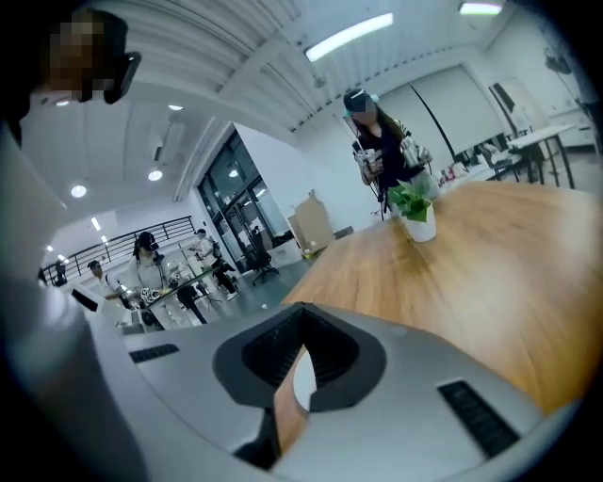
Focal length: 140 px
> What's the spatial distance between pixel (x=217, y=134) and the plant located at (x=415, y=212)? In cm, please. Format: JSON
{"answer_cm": 474.0}
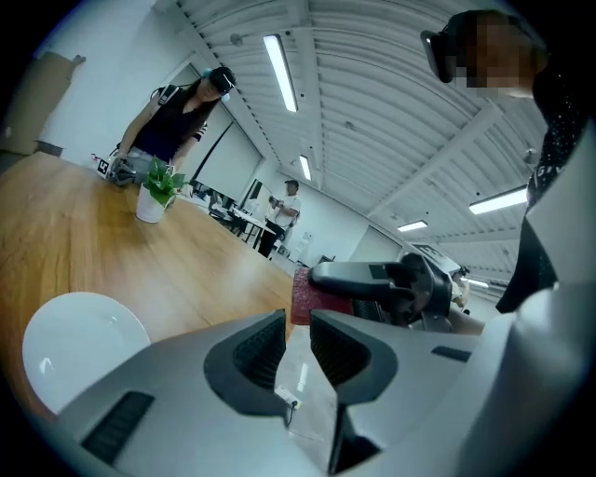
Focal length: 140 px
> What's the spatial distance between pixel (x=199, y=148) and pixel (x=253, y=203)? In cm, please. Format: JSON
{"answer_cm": 199.8}
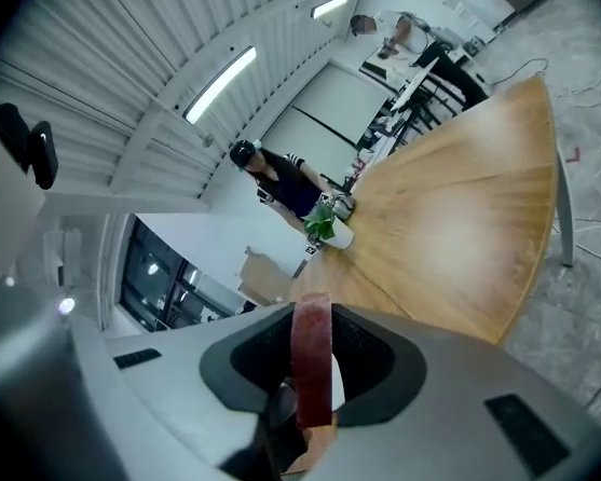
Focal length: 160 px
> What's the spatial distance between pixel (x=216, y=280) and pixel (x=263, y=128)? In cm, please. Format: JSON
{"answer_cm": 337.5}
